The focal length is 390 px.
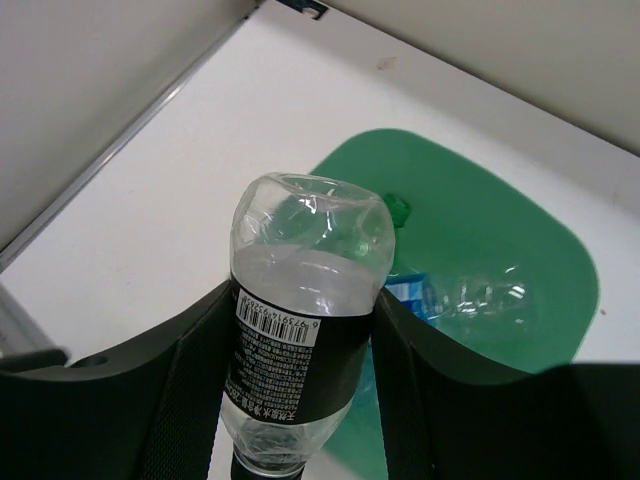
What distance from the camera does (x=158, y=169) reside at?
24.42 inches

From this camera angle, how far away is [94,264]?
584mm

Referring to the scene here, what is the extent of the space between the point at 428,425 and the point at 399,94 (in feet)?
1.978

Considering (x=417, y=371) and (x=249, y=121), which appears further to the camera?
(x=249, y=121)

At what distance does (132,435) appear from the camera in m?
0.066

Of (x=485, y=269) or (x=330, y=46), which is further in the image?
(x=330, y=46)

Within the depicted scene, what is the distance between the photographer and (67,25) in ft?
1.758

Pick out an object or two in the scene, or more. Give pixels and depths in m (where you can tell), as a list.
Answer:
- green bottle (400, 208): 0.335 m
- clear bottle (485, 295)
- dark-labelled bottle (300, 330): 0.117 m
- blue-labelled bottle (408, 292)
- bin (540, 240): 0.258 m

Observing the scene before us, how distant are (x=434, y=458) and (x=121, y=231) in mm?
621

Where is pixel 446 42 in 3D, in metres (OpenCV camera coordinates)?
(0.191, -0.307, 0.586)

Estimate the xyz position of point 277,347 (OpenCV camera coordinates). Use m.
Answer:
(-0.013, 0.031, 0.119)

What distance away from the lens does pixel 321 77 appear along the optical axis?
630 millimetres

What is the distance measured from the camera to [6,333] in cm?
57.3

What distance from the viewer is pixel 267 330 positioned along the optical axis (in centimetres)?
11.9

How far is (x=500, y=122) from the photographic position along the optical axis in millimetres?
560

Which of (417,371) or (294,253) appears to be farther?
(294,253)

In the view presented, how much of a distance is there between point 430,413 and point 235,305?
0.081 meters

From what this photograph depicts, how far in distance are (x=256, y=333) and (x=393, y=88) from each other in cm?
56.9
